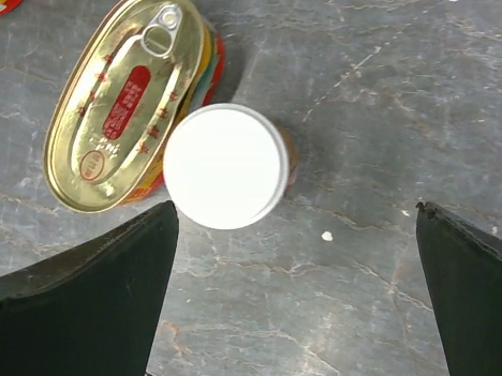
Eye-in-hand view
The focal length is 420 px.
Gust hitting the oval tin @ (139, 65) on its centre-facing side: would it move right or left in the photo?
left
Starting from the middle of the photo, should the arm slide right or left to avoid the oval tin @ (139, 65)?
right
